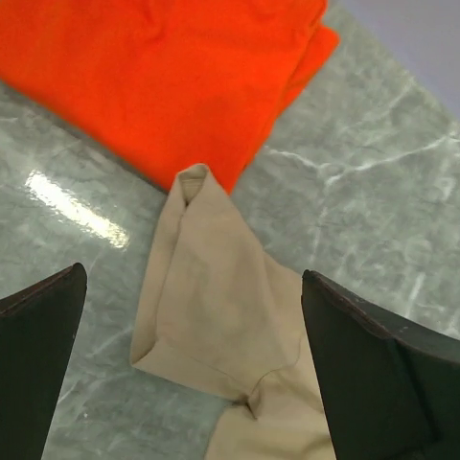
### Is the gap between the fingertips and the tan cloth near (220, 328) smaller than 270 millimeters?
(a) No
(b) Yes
b

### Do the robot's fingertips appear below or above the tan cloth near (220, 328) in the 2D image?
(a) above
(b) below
a

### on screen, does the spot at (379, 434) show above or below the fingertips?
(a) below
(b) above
a

